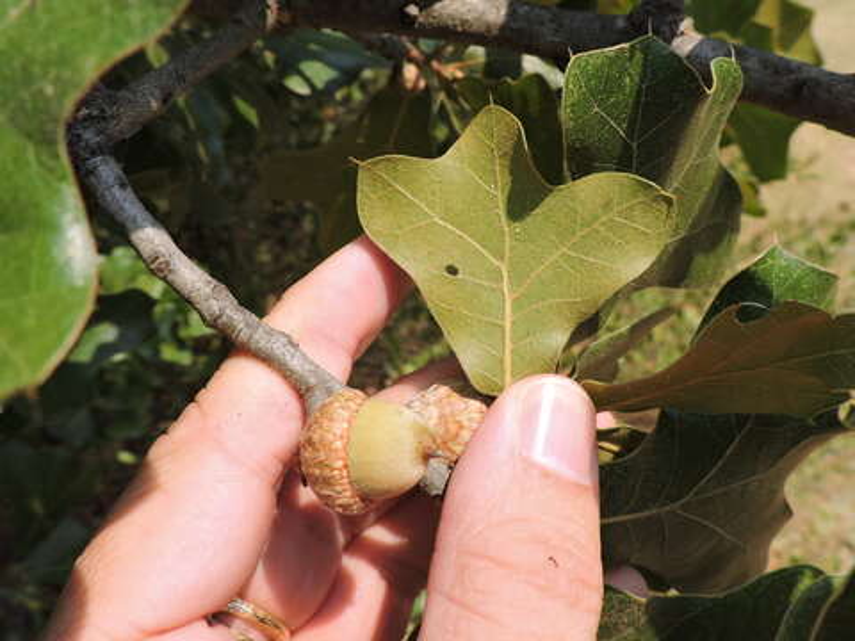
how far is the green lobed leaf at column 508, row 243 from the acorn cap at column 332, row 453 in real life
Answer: 0.037m
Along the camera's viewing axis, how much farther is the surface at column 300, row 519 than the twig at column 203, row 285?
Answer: 0.059m
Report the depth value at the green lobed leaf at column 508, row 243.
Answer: 0.183m
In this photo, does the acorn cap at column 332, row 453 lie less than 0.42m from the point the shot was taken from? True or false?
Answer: true
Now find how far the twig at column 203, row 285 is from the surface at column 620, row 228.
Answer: 0.055m
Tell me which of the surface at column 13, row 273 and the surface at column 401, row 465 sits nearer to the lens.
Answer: the surface at column 13, row 273
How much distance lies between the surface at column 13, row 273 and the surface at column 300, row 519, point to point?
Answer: 0.115m
